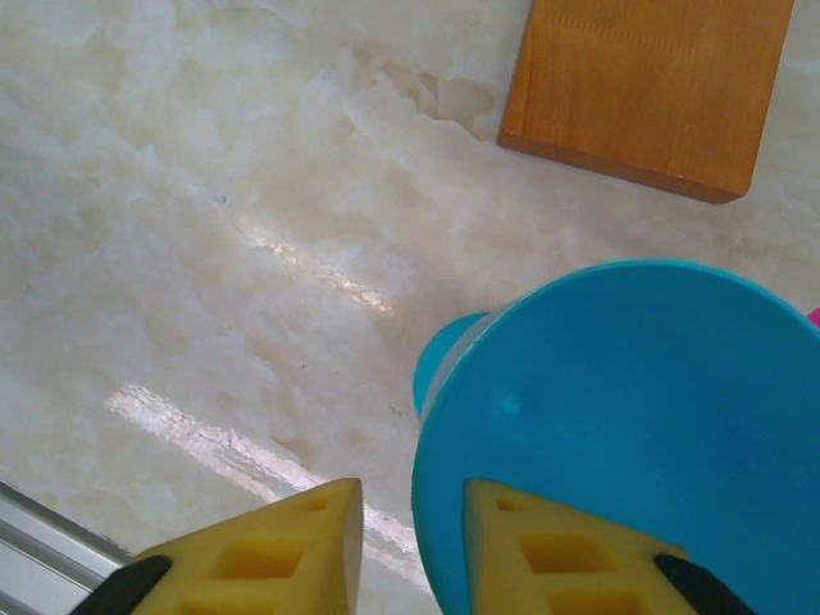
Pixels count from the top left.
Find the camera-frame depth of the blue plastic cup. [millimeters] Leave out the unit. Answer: 124
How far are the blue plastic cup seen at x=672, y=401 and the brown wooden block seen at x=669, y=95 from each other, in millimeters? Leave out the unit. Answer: 176
